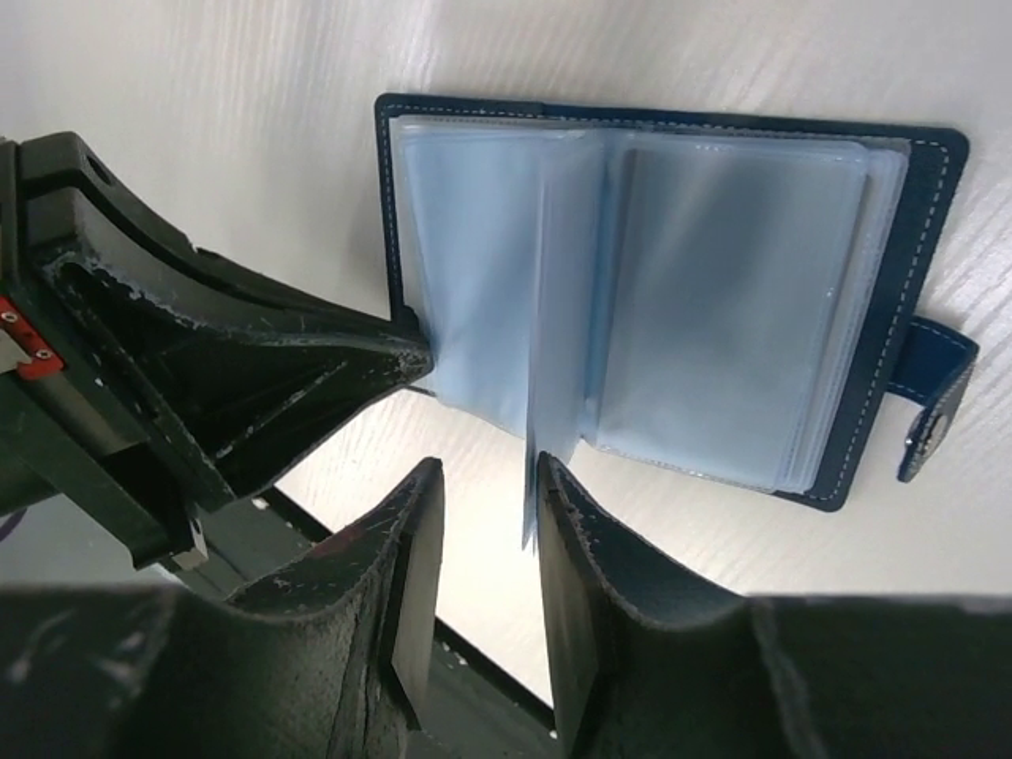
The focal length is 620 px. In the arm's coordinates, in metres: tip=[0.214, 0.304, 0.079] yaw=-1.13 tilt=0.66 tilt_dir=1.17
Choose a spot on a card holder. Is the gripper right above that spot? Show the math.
Card holder: pixel (680, 291)
Going straight down, the gripper lands at: (559, 402)
Gap right in the image: about 0.029 m
Gap up in the image: about 0.034 m
Image right, in the arm's axes = (cos(yaw), sin(yaw)) = (cos(-1.13), sin(-1.13)) = (0.427, -0.904)
Image up, in the arm's axes = (-sin(yaw), cos(yaw)) = (0.904, 0.427)
Move = gap right * image right + gap up * image up = 0.029 * (0.427, -0.904) + 0.034 * (0.904, 0.427) = (0.043, -0.012) m
New position = tip + move = (0.214, 0.304) + (0.043, -0.012) = (0.257, 0.292) m
Distance to move = sqrt(0.043^2 + (-0.012)^2) = 0.045 m
Lined up (within 0.02 m)? 0.045 >= 0.02, so no
